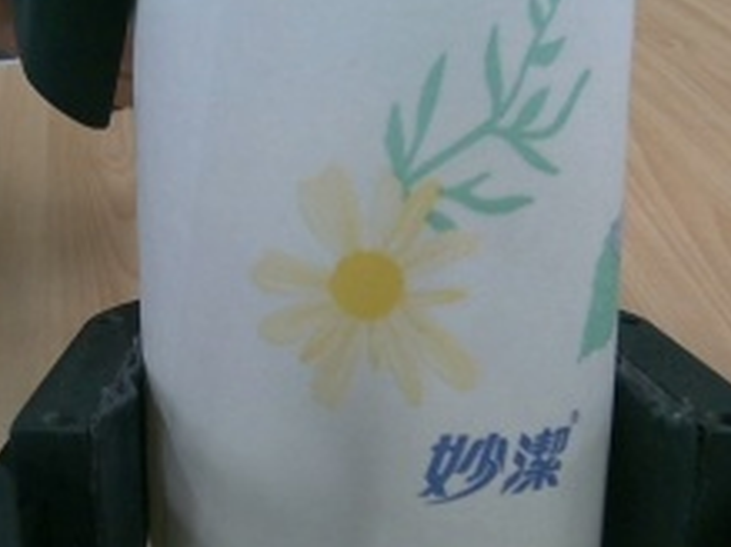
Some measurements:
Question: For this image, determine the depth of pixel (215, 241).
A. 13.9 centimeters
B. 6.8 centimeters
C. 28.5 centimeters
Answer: B

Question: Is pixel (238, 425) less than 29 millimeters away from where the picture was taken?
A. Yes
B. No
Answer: B

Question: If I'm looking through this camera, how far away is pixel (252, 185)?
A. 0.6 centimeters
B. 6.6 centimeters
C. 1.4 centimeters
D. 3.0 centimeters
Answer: B

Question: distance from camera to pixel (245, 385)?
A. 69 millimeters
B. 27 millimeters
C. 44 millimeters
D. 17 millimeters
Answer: A

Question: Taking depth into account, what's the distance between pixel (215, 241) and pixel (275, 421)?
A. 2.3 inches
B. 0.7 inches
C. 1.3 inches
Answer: B

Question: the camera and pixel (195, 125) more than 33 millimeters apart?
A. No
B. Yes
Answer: B

